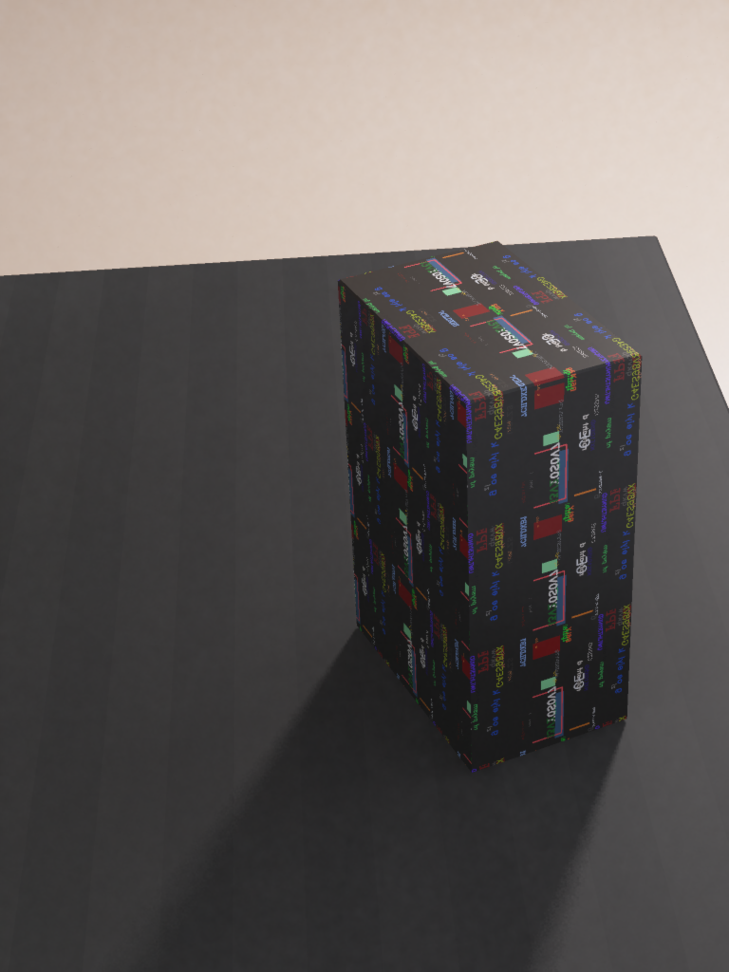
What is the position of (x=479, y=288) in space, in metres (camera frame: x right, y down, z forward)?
(0.042, -0.072, 0.695)

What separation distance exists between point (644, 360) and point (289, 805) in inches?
14.33

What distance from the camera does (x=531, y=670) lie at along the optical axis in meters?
0.700

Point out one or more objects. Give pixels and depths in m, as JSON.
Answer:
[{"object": "box", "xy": [492, 497], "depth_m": 0.651}]

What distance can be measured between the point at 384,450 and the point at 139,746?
0.149 m

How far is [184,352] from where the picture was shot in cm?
99.7

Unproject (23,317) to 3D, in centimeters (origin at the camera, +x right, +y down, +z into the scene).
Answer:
(-18.5, -9.1, 103.8)

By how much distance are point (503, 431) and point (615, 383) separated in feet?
0.143

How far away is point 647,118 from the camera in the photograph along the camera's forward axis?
2.804 metres

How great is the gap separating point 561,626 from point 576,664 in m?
0.021

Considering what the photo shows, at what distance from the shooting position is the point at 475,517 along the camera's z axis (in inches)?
25.68

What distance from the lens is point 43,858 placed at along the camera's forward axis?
0.685 meters

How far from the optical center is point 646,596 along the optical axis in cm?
80.2

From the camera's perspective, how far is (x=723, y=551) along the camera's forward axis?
82.7 centimetres

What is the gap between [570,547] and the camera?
67.8 cm

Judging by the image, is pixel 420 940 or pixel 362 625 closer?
pixel 420 940

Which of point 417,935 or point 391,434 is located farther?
point 391,434

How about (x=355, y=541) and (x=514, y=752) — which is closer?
(x=514, y=752)
